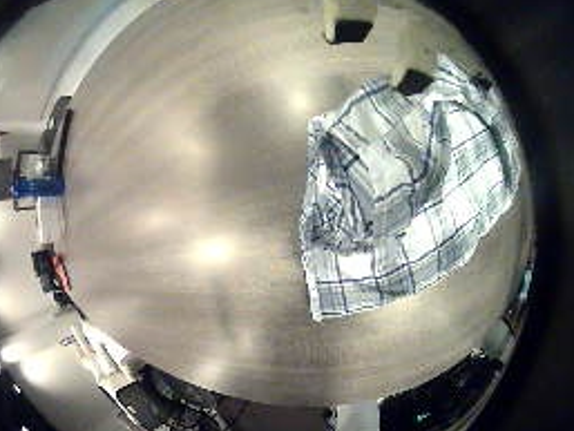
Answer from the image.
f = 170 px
The depth of pixel (90, 282) is 0.236 metres.
The distance between the lens and pixel (170, 110) is 0.179 metres.
The range from the camera to pixel (271, 298) is 0.173 metres.
Along the camera's viewing axis, pixel (284, 112) is 0.163 metres out.
The z-distance from the camera to pixel (228, 349) is 0.183 metres.
In this image, the depth of pixel (260, 197) is roughly 0.170 metres.
The depth at pixel (255, 119) is 0.167 metres.
A string stretched from pixel (255, 119) to pixel (228, 349) would measure 0.300 metres.
